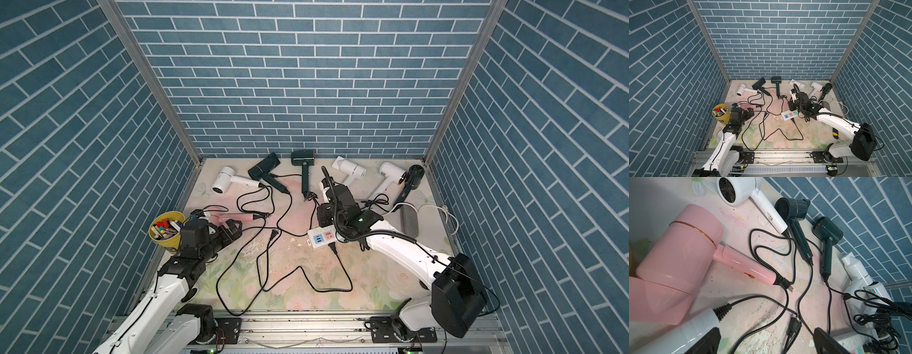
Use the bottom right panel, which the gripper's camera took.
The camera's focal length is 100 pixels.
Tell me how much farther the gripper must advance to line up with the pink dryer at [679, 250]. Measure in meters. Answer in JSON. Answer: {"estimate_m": 0.065}
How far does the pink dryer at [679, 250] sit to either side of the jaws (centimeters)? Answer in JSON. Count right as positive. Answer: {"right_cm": -11.4}
